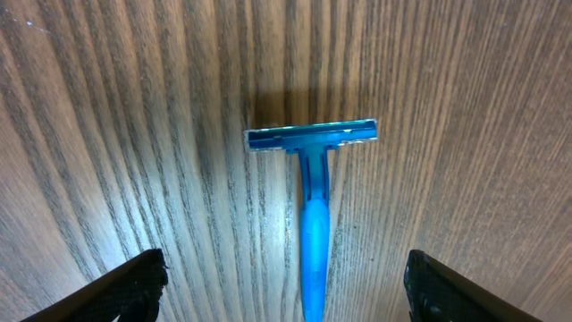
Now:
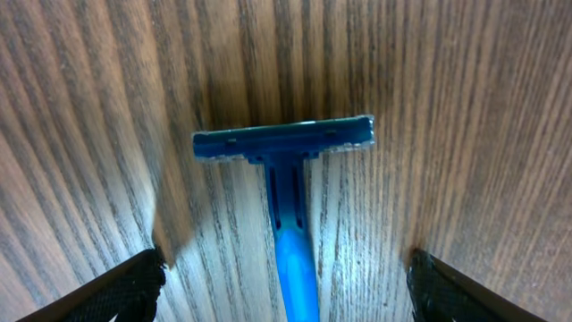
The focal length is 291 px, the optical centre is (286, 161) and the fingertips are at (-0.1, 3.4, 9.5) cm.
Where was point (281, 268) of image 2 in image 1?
[307, 228]
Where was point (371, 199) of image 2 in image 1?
[367, 179]
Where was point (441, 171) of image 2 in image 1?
[418, 157]
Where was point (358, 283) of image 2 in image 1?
[353, 244]
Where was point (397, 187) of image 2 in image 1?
[387, 169]
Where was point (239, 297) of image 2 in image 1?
[260, 259]
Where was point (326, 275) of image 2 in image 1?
[329, 238]
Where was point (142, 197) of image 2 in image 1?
[191, 180]
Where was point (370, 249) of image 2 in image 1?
[364, 217]
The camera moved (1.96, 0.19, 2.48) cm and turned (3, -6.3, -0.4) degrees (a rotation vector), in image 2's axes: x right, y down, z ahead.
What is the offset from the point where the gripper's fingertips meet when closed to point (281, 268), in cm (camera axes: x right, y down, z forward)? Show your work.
In image 1: (307, 228)
Lens distortion: small
Corrected for the turn = (307, 228) rotated by (-3, 6.3, 0.4) degrees = (340, 246)
Parallax in x = 340 − 281 = 59 px
Pixels from centre = 340 − 286 = 54 px
Depth = (focal length × move right − pixels from centre × move ahead) ÷ parallax = (291 × 1.96 − 54 × 2.48) ÷ 59 = (570.36 − 133.92) ÷ 59 = 436.44 ÷ 59 = 7.4 cm
Right of the camera = (x − centre x) × depth ÷ focal length = (281 − 286) × 7.4 ÷ 291 = -0.1 cm
Down from the camera = (y − centre y) × depth ÷ focal length = (268 − 161) × 7.4 ÷ 291 = 2.7 cm
From the fingertips = (right, down, depth) − fingertips = (-0.1, 2.7, 7.4) − (-0.1, 3.4, 9.5) = (0.0, -0.7, -2.1) cm
Is that point where the fingertips would close? maybe
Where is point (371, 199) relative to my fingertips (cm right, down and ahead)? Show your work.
In image 1: (367, 179)
Lens distortion: small
Corrected for the turn = (367, 179) rotated by (-3, 6.3, 0.4) degrees = (403, 196)
Parallax in x = 403 − 371 = 32 px
Pixels from centre = 403 − 286 = 117 px
Depth = (focal length × move right − pixels from centre × move ahead) ÷ parallax = (291 × 1.96 − 117 × 2.48) ÷ 32 = (570.36 − 290.16) ÷ 32 = 280.2 ÷ 32 = 8.8 cm
Right of the camera = (x − centre x) × depth ÷ focal length = (371 − 286) × 8.8 ÷ 291 = 2.6 cm
Down from the camera = (y − centre y) × depth ÷ focal length = (199 − 161) × 8.8 ÷ 291 = 1.1 cm
From the fingertips = (right, down, depth) − fingertips = (2.6, 1.1, 8.8) − (-0.1, 3.4, 9.5) = (2.7, -2.3, -0.7) cm
Is that point where the fingertips would close? no
